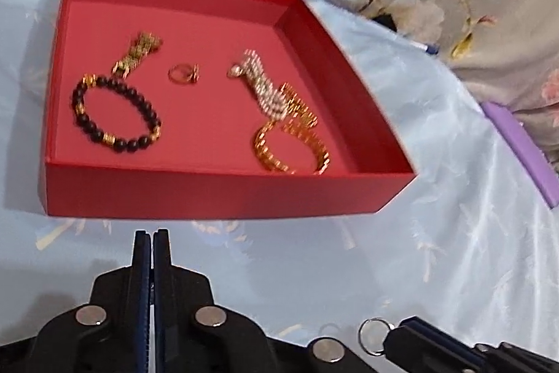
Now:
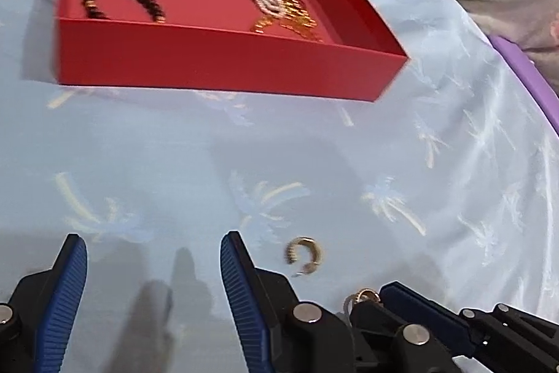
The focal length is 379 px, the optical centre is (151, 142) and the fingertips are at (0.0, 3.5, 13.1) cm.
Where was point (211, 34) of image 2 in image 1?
[211, 176]
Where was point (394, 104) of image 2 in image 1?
[394, 212]
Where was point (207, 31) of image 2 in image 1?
[207, 174]
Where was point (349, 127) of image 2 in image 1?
[350, 249]
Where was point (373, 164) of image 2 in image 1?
[372, 289]
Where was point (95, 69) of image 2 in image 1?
[86, 204]
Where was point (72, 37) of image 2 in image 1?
[64, 178]
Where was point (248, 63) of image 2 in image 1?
[253, 198]
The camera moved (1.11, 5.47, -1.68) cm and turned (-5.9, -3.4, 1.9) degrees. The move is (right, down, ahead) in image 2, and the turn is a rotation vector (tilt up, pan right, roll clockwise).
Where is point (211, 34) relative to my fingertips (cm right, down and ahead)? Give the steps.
In image 1: (211, 176)
Lens distortion: small
With the camera's turn undone = (211, 176) rotated by (5.9, 3.4, -1.9) degrees = (235, 135)
Disparity in y = 135 - 34 = 101 px
Pixels from centre = 135 - 142 = -7 px
Depth = (focal length * move down - pixels from centre * move ahead) / disparity = (379 * 5.47 - (-7) * (-1.68)) / 101 = (2073.13 - 11.76) / 101 = 2061.37 / 101 = 20.4 cm
Right of the camera: about 3.4 cm
Down from the camera: about -6.1 cm
From the fingertips = (right, down, depth) - fingertips = (3.4, -6.1, 20.4) - (0.0, 3.5, 13.1) = (3.4, -9.6, 7.3) cm
Between the fingers? no
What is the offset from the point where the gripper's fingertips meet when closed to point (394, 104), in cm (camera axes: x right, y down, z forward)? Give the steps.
In image 1: (394, 212)
Lens distortion: too large to triangulate
Depth by eye: about 26.3 cm
Right of the camera: about 19.9 cm
Down from the camera: about -3.2 cm
From the fingertips = (right, down, depth) - fingertips = (19.9, -3.2, 26.3) - (0.0, 3.5, 13.1) = (19.9, -6.7, 13.2) cm
Between the fingers? no
